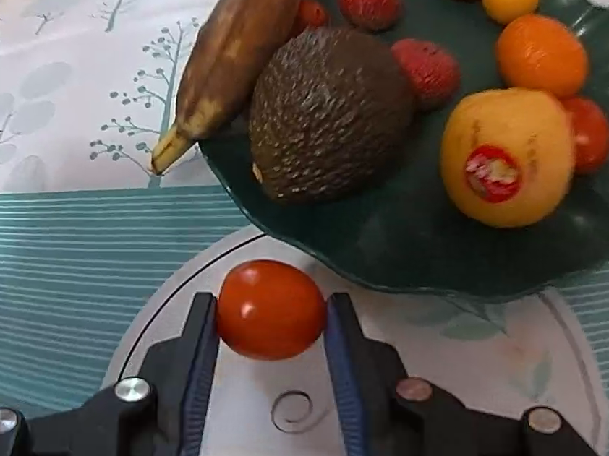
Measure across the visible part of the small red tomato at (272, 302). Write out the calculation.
Actual size ≈ 2.7 cm
Opposite edges: (268, 361), (275, 260)
Size in the image = sqrt((275 - 268)^2 + (361 - 260)^2) = 101 px
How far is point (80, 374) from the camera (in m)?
0.166
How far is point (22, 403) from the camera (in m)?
0.162
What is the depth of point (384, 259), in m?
0.150
